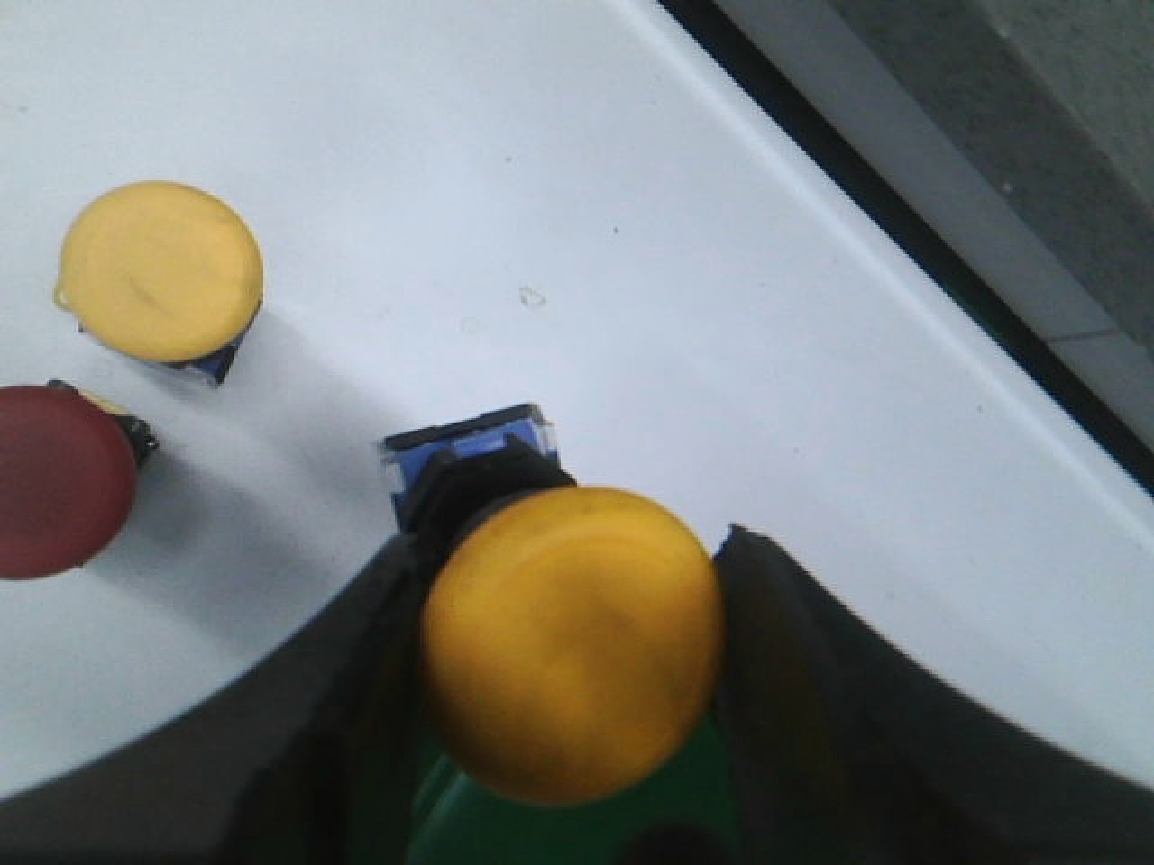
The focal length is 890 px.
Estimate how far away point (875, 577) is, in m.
0.343
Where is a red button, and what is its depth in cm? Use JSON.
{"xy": [65, 455], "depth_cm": 17.5}
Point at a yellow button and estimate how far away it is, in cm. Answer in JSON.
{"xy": [163, 274], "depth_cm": 18.3}
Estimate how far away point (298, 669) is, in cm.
8.3
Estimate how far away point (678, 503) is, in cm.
31.2
